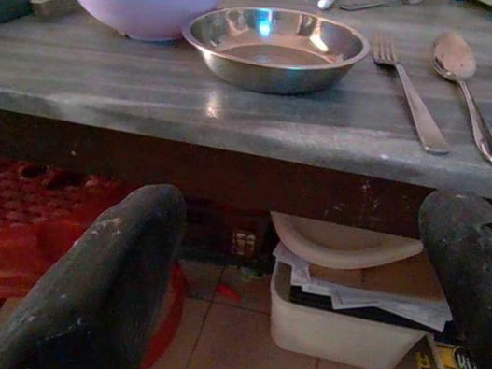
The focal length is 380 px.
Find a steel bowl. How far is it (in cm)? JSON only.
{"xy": [281, 51], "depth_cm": 32.3}
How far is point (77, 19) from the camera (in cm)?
36.1
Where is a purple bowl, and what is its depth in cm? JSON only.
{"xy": [147, 1], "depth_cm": 28.7}
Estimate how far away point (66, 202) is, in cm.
50.4
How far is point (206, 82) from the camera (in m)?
0.278
